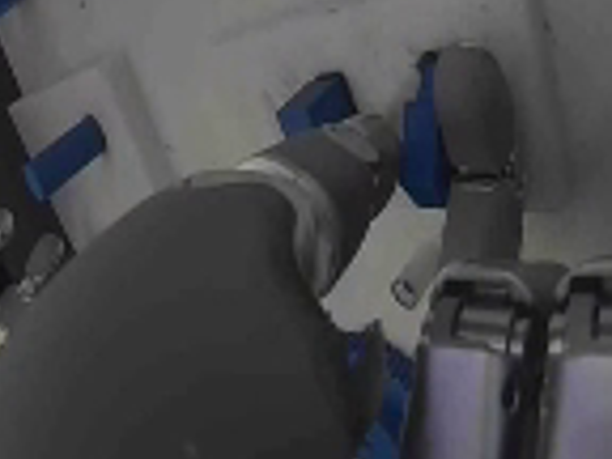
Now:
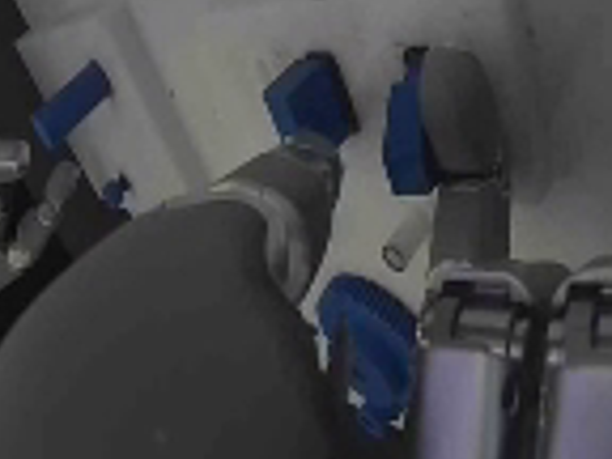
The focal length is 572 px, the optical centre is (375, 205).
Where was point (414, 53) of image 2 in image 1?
[428, 59]
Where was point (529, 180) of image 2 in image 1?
[544, 184]
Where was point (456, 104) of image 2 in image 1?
[472, 102]
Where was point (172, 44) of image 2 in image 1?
[171, 93]
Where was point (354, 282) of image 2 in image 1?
[358, 339]
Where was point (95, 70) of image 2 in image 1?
[90, 123]
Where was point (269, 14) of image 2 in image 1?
[278, 39]
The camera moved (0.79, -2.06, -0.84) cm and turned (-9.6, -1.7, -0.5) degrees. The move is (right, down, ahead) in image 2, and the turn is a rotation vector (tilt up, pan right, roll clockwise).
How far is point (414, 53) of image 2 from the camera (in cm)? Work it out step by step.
Same point in image 1: (428, 59)
Lens distortion: too large to triangulate
Depth by eye ≈ 13.5 cm
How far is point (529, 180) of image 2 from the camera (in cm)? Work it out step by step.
Same point in image 1: (544, 184)
Lens distortion: small
With the camera's turn undone = (544, 184) rotated by (9.6, 1.7, 0.5) degrees = (567, 87)
Shift in y = 87 - 180 = -93 px
Pixels from centre = 87 - 205 = -118 px
Depth = (focal length · move down - pixels from centre · move ahead) / shift = (572 · (-2.06) - (-118) · (-0.84)) / (-93) = (-1178.32 - 99.12) / (-93) = -1277.44 / (-93) = 13.7 cm
